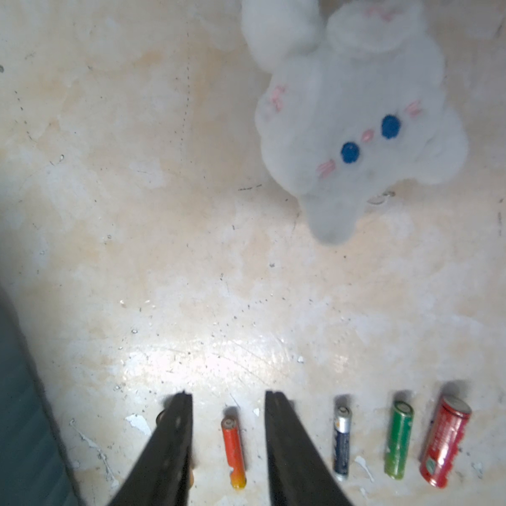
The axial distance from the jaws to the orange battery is 1.7 in.
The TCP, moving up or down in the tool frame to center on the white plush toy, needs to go 3.1 in up.
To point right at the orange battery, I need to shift 0.2 in to the right and 3.5 in down.
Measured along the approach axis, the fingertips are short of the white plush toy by 1.9 in.
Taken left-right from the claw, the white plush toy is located 1.8 in to the right.
